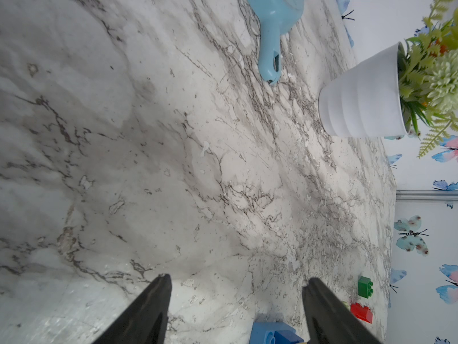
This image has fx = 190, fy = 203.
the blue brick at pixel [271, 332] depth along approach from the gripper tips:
5 centimeters
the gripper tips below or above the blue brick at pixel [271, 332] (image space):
above
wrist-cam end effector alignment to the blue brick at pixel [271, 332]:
4 centimeters to the right, 15 centimeters down
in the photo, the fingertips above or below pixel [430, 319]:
above
